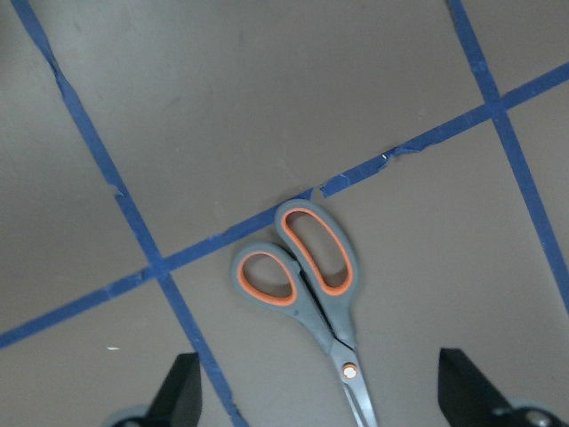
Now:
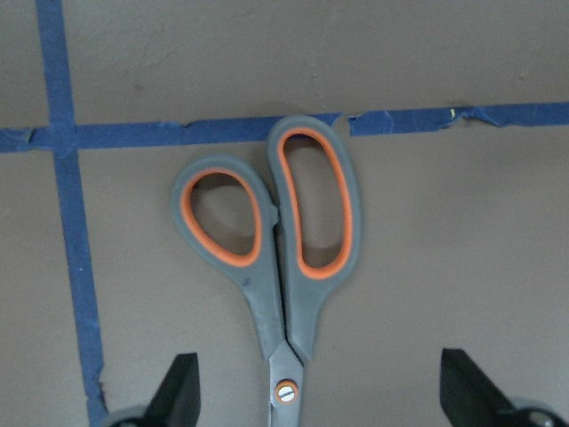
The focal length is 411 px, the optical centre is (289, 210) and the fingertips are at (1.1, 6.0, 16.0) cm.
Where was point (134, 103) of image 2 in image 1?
[190, 233]
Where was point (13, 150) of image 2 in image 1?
[135, 286]
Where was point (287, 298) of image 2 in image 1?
[325, 312]
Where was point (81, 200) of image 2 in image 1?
[182, 300]
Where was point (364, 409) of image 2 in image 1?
[407, 366]
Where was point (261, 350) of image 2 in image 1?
[323, 351]
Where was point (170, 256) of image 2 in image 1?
[245, 313]
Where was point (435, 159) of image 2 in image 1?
[385, 190]
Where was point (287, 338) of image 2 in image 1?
[336, 337]
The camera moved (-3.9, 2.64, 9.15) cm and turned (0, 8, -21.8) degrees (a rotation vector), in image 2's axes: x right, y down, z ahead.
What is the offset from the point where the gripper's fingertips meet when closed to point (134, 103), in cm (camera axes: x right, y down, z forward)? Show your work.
In image 1: (190, 233)
Lens distortion: small
Corrected for the turn = (190, 233) rotated by (0, -8, 21.8) degrees = (127, 183)
Parallax in y = 183 - 103 = 80 px
Pixels from centre = 183 - 210 = -27 px
Depth = (focal length * move down - pixels from centre * move ahead) / parallax = (411 * 2.64 - (-27) * 9.15) / 80 = (1085.04 - (-247.05)) / 80 = 1332.09 / 80 = 16.7 cm
Right of the camera = (x - centre x) * depth / focal length = (134 - 289) * 16.7 / 411 = -6.3 cm
Down from the camera = (y - centre y) * depth / focal length = (103 - 210) * 16.7 / 411 = -4.3 cm
Offset = (right, down, depth) - fingertips = (-6.3, -4.3, 16.7) - (1.1, 6.0, 16.0) = (-7.4, -10.3, 0.7) cm
Between the fingers? no
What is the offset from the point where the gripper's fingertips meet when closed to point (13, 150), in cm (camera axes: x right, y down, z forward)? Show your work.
In image 1: (135, 286)
Lens distortion: small
Corrected for the turn = (135, 286) rotated by (0, -8, 21.8) degrees = (48, 213)
Parallax in y = 213 - 150 = 63 px
Pixels from centre = 213 - 210 = 3 px
Depth = (focal length * move down - pixels from centre * move ahead) / parallax = (411 * 2.64 - 3 * 9.15) / 63 = (1085.04 - 27.45) / 63 = 1057.59 / 63 = 16.8 cm
Right of the camera = (x - centre x) * depth / focal length = (13 - 289) * 16.8 / 411 = -11.3 cm
Down from the camera = (y - centre y) * depth / focal length = (150 - 210) * 16.8 / 411 = -2.5 cm
Offset = (right, down, depth) - fingertips = (-11.3, -2.5, 16.8) - (1.1, 6.0, 16.0) = (-12.4, -8.5, 0.8) cm
Between the fingers? no
